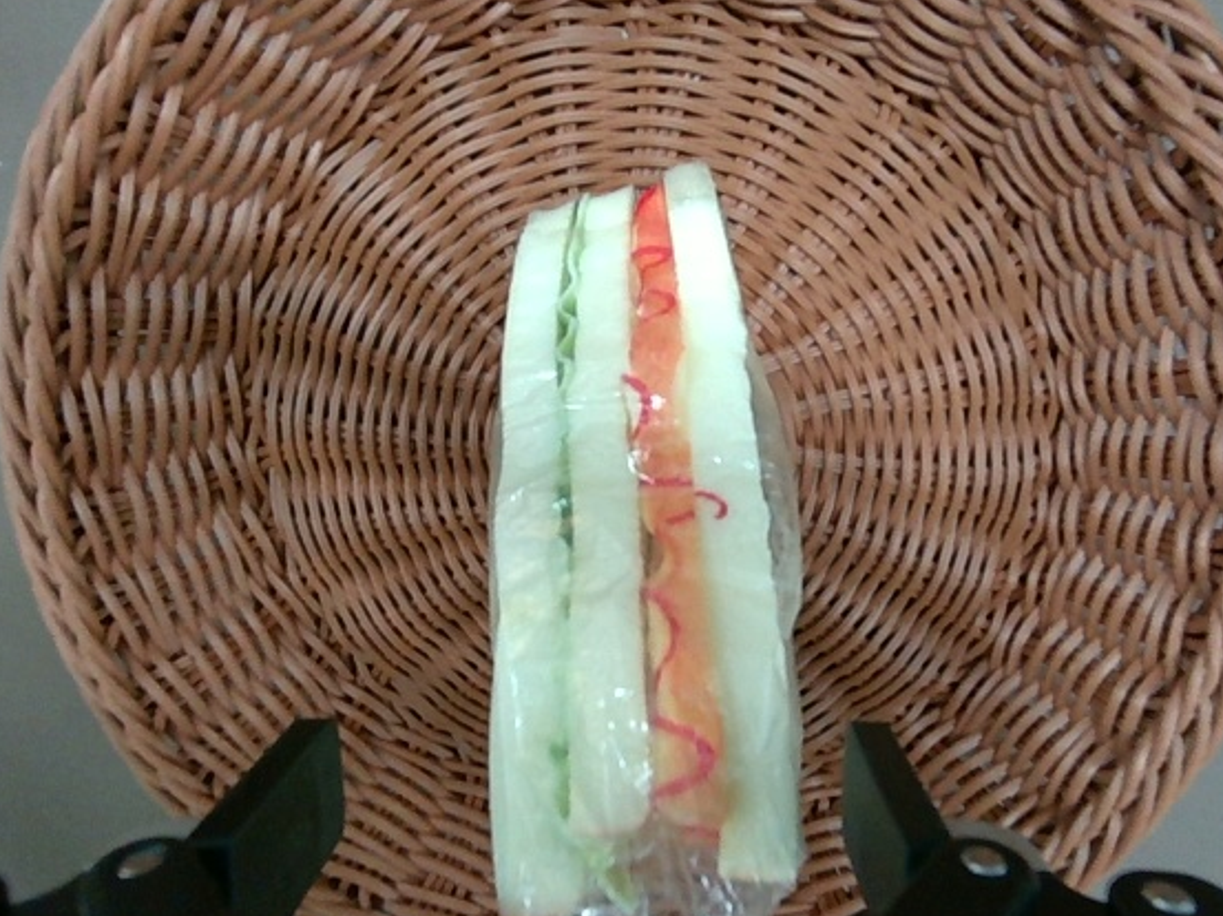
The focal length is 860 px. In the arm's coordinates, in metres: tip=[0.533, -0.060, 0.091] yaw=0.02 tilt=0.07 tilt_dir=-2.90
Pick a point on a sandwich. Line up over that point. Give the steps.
Sandwich: at (646, 536)
Spot straight below the gripper: (599, 735)
Offset right in the image ≈ 0.010 m
Offset up in the image ≈ 0.042 m
Image right, in the arm's axes = (cos(yaw), sin(yaw)) = (cos(0.02), sin(0.02)) = (1.000, 0.020)
Image up, in the arm's axes = (-sin(yaw), cos(yaw)) = (-0.020, 1.000)
Move = offset right * image right + offset up * image up = 0.010 * (1.000, 0.020) + 0.042 * (-0.020, 1.000) = (0.009, 0.042) m
New position = tip + move = (0.533, -0.060) + (0.009, 0.042) = (0.542, -0.018) m
Distance to move = sqrt(0.009^2 + 0.042^2) = 0.043 m
Lined up before the move (within 0.02 m)? 0.043 >= 0.02, so no
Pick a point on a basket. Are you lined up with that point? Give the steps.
Basket: at (215, 361)
Spot straight below the gripper: (599, 735)
Offset right in the image ≈ -0.112 m
Offset up in the image ≈ 0.068 m
Image right, in the arm's axes = (cos(yaw), sin(yaw)) = (cos(0.02), sin(0.02)) = (1.000, 0.020)
Image up, in the arm's axes = (-sin(yaw), cos(yaw)) = (-0.020, 1.000)
Move = offset right * image right + offset up * image up = -0.112 * (1.000, 0.020) + 0.068 * (-0.020, 1.000) = (-0.113, 0.066) m
New position = tip + move = (0.533, -0.060) + (-0.113, 0.066) = (0.420, 0.006) m
Distance to move = sqrt((-0.113)^2 + 0.066^2) = 0.131 m
Lined up (within 0.02 m)? 0.131 >= 0.02, so no
